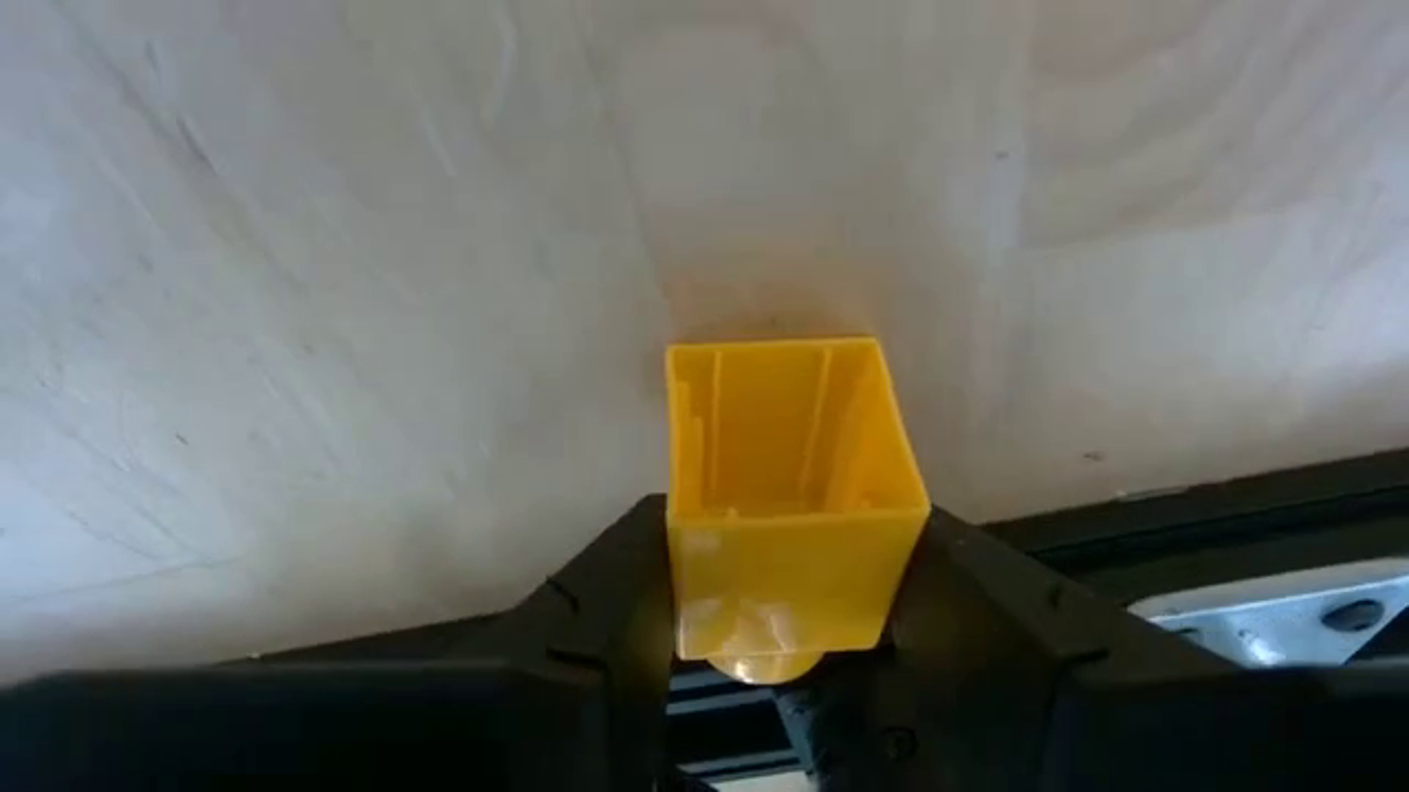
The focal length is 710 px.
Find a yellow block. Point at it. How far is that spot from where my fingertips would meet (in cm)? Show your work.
Where the fingertips would meet: at (776, 521), depth: about 10.9 cm
Yellow block: at (828, 460), depth: about 11.0 cm
Ahead = object depth - fingertip depth = 11.0 - 10.9 = 0.1 cm
Right of the fingertips: about 0.8 cm
Down from the fingertips: about -0.9 cm
Straight-line distance = sqrt(ahead^2 + right^2 + down^2) = sqrt(0.1^2 + 0.8^2 + (-0.9)^2) = 1.2 cm
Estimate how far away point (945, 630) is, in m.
0.079
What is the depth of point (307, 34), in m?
0.072
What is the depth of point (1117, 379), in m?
0.117
